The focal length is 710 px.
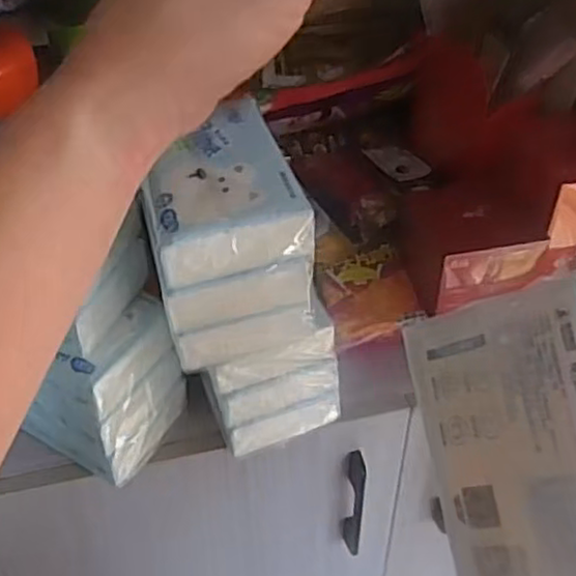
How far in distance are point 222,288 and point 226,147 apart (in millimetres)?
95

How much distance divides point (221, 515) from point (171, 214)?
34.3cm

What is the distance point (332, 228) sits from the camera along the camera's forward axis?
2.469 feet

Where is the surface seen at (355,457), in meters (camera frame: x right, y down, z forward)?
(0.059, 0.149, 0.653)

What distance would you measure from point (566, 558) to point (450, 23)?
0.598 metres

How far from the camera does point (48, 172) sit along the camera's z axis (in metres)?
0.189

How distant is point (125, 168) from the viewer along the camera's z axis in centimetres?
20.4

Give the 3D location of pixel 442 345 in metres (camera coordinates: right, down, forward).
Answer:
(0.069, 0.025, 0.329)

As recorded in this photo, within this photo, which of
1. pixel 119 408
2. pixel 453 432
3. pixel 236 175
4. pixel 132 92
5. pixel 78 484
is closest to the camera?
pixel 132 92

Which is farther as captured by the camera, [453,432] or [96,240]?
[453,432]

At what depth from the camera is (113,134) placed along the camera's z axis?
0.196m

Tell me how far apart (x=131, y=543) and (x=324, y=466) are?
19.2 cm

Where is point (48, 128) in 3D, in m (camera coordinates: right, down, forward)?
(-0.066, -0.044, 0.191)

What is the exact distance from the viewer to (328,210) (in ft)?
2.485

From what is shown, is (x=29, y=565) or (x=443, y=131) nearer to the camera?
(x=29, y=565)

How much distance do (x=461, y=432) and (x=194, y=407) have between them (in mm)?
354

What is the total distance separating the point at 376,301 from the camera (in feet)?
2.283

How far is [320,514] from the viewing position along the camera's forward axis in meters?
0.709

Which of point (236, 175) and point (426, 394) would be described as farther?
point (236, 175)

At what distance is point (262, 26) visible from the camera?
0.200m

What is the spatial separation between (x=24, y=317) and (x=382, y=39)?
74.0 cm

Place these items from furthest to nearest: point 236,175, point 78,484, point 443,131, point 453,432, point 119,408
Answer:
point 443,131 > point 78,484 > point 119,408 > point 236,175 > point 453,432

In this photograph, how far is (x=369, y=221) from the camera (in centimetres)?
74.7
